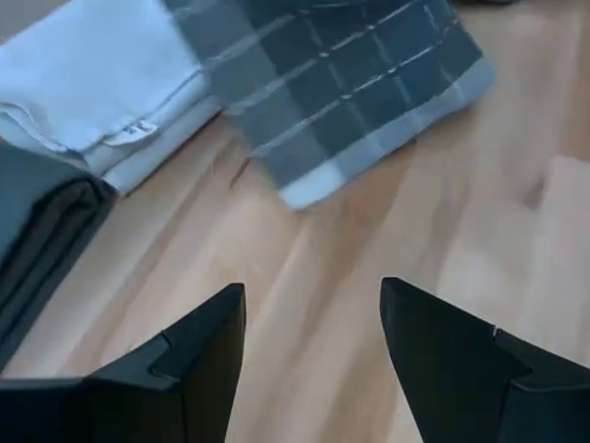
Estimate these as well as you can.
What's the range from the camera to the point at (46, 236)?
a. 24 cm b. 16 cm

a.

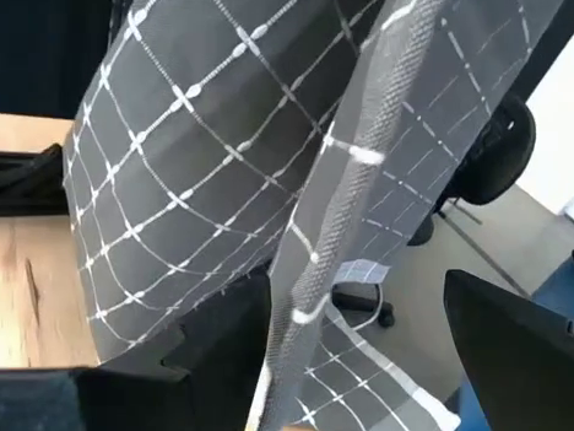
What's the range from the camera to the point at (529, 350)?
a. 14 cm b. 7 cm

b.

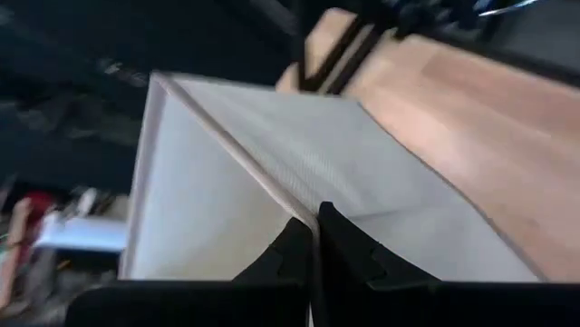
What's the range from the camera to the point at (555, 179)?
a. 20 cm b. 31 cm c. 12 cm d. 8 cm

b.

